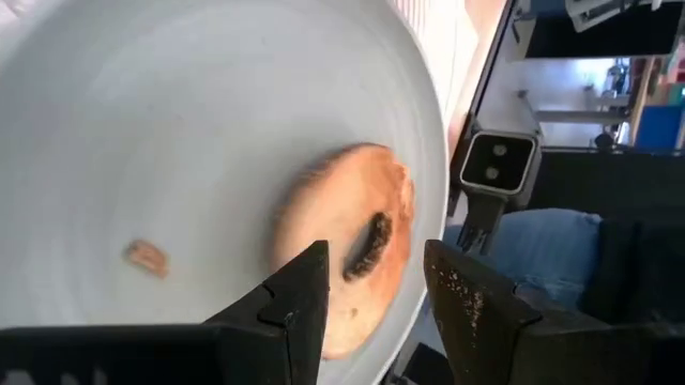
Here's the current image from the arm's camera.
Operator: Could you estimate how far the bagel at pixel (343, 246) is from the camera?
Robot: 0.154 meters.
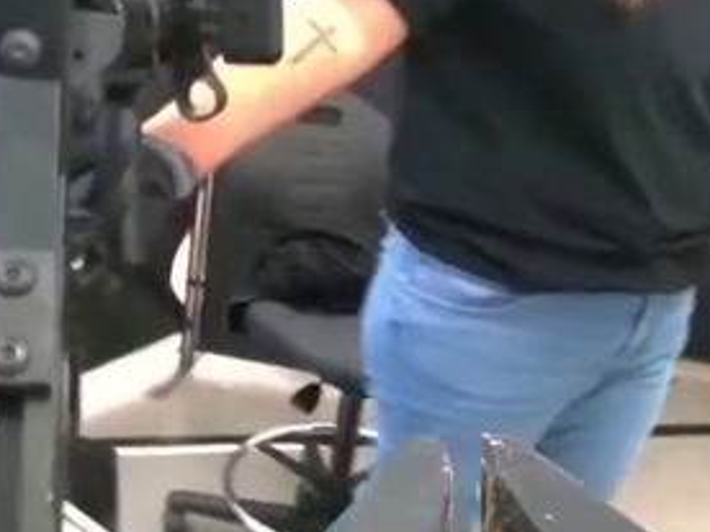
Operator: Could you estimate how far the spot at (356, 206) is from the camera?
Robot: 1.933 meters.
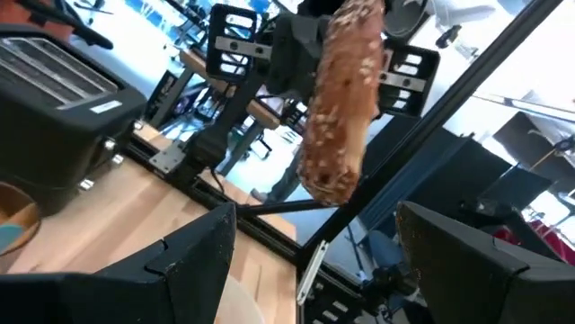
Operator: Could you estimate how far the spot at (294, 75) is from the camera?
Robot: 0.226 meters.
